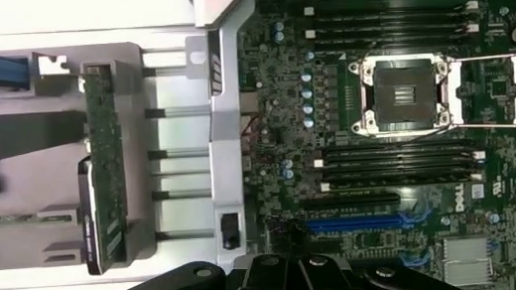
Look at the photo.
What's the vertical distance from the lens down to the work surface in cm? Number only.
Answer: 37.7
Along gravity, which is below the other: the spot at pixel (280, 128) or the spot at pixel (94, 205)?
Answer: spot at pixel (280, 128)
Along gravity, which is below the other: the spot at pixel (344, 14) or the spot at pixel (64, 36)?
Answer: spot at pixel (64, 36)
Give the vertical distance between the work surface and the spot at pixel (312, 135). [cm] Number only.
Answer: 1.7
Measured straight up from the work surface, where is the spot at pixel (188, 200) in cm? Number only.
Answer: 0.0
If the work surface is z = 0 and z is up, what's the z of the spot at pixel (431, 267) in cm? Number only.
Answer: 1.6
